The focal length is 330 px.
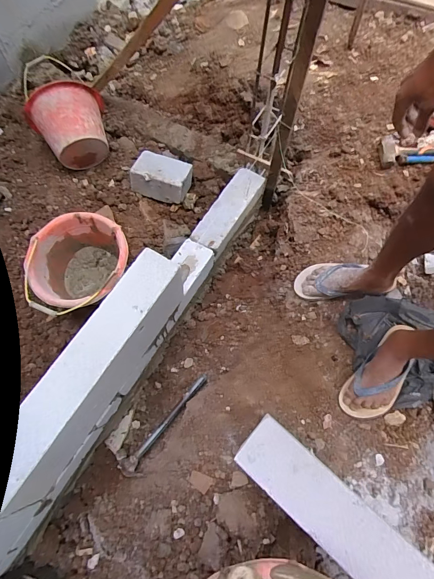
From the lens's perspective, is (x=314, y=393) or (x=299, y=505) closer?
(x=299, y=505)

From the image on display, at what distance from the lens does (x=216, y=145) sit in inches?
54.23

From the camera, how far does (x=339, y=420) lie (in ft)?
2.62

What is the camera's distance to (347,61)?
1.38 meters

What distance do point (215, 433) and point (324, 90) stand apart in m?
1.28

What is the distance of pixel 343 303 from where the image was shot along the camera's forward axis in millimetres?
937

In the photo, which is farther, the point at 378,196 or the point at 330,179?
the point at 330,179

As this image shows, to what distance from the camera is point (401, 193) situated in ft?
3.39

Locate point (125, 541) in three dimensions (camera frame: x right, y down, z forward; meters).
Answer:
(-0.220, 0.606, 0.799)

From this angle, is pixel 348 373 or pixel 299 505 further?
pixel 348 373

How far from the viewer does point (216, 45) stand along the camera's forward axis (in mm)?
1474

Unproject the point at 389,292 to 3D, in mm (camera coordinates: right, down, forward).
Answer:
(473, 8, 912)

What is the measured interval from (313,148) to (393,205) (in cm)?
39.0

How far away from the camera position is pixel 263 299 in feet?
3.51

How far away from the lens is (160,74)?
152.6 cm

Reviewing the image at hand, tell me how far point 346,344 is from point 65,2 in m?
1.81

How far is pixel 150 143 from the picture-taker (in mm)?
1369

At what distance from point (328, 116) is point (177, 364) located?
1050mm

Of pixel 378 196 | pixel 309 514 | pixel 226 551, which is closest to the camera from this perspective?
pixel 309 514

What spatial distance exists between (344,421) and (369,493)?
0.15 m

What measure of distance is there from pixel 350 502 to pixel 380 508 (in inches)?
9.70

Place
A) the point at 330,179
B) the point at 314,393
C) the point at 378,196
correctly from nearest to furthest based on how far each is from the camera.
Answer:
1. the point at 314,393
2. the point at 378,196
3. the point at 330,179

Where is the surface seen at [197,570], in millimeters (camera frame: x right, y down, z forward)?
(-40, 581, 687)
